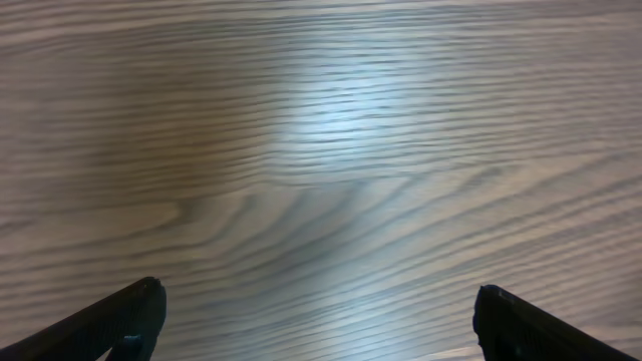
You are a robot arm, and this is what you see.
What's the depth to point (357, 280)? Roughly 0.195m.
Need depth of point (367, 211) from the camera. The depth is 0.189m.
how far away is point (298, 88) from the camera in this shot It's about 0.173m away.
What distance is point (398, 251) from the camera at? It's 0.196m away.
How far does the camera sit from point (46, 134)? It's 0.161m away.
